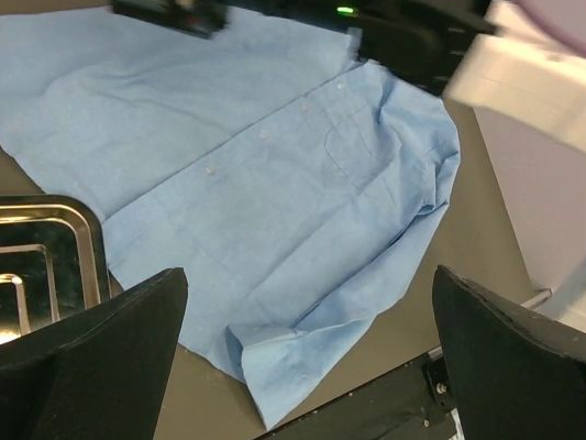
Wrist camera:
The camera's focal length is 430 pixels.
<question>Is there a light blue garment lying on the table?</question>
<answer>Yes, a light blue shirt is spread out on the table.</answer>
<question>Say whether the surface at (273, 153) is located less than 40 centimetres from the camera that shot this.</question>
<answer>no</answer>
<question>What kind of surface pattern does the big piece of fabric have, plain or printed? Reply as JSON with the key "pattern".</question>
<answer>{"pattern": "plain"}</answer>
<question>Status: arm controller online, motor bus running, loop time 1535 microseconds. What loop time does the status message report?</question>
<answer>The reported loop time is 1535 microseconds.</answer>
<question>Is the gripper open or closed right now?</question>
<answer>The gripper is open, with its two dark fingers spread wide apart.</answer>
